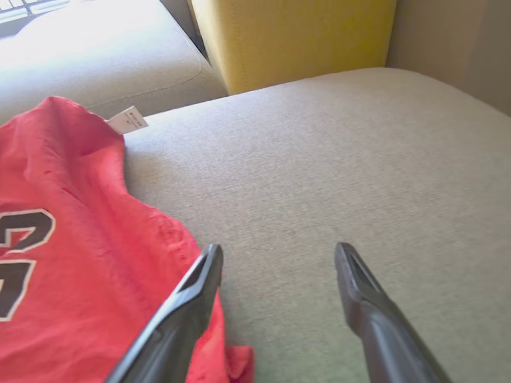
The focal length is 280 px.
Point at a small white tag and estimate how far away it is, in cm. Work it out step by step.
Pixel: (126, 120)
Endpoints: (113, 130), (141, 115)
Size in the image = √((141 − 113)² + (130 − 115)²) = 32 px
Physical size ≈ 3.0 cm
Distance = focal length × physical size ÷ size in the image = 280 × 3.0 ÷ 32 = 26.2 cm
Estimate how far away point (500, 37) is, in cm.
38.5
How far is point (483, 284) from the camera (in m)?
0.170
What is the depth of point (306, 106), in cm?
32.7
